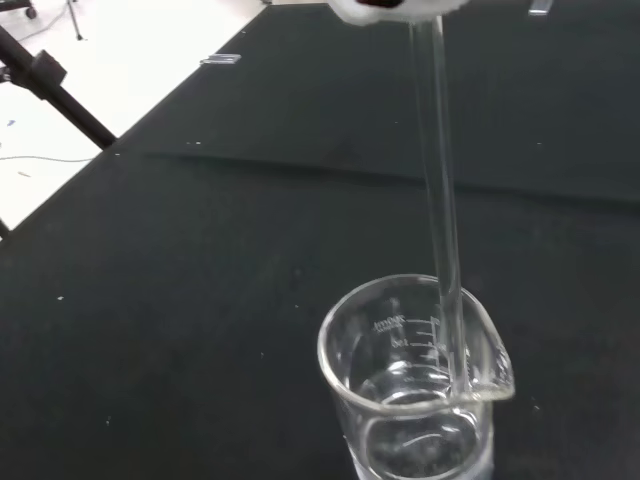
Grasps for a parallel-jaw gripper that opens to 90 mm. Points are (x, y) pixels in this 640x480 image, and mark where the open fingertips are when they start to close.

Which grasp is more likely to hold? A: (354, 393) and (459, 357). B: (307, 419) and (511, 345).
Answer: B

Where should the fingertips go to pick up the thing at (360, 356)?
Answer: [[306, 395], [526, 366]]

